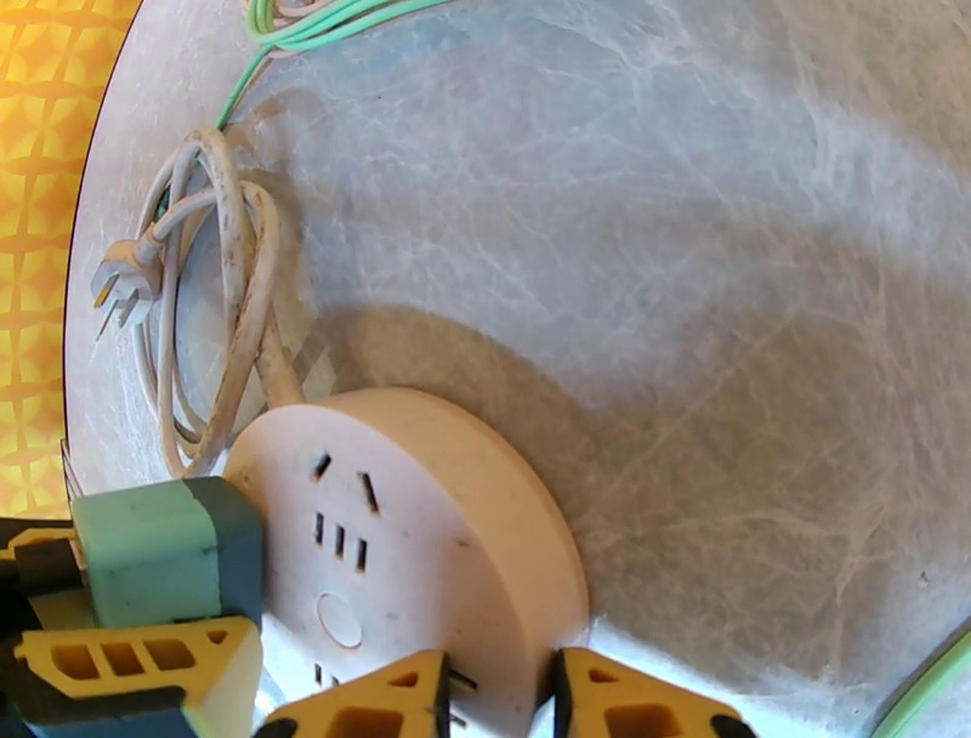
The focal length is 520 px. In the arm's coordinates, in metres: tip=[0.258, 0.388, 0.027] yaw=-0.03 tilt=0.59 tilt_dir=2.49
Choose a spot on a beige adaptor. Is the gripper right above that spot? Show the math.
Beige adaptor: at (416, 537)
Where the gripper would land: (513, 650)
Gap right in the image: about -0.015 m
Gap up in the image: about 0.024 m
Image right, in the arm's axes = (cos(yaw), sin(yaw)) = (cos(-0.03), sin(-0.03)) = (1.000, -0.030)
Image up, in the arm's axes = (-sin(yaw), cos(yaw)) = (0.030, 1.000)
Move = gap right * image right + gap up * image up = -0.015 * (1.000, -0.030) + 0.024 * (0.030, 1.000) = (-0.014, 0.024) m
Target = tip + move = (0.258, 0.388) + (-0.014, 0.024) = (0.244, 0.412) m
Length of the move = sqrt((-0.014)^2 + 0.024^2) = 0.028 m
Lined up (within 0.02 m)? 0.028 >= 0.02, so no
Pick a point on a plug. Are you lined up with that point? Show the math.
Plug: at (126, 280)
Where the gripper would land: (513, 650)
Gap right in the image: about -0.171 m
Gap up in the image: about 0.086 m
Image right, in the arm's axes = (cos(yaw), sin(yaw)) = (cos(-0.03), sin(-0.03)) = (1.000, -0.030)
Image up, in the arm's axes = (-sin(yaw), cos(yaw)) = (0.030, 1.000)
Move = gap right * image right + gap up * image up = -0.171 * (1.000, -0.030) + 0.086 * (0.030, 1.000) = (-0.168, 0.091) m
Target = tip + move = (0.258, 0.388) + (-0.168, 0.091) = (0.090, 0.479) m
Length of the move = sqrt((-0.168)^2 + 0.091^2) = 0.191 m
Lined up (within 0.02 m)? 0.191 >= 0.02, so no
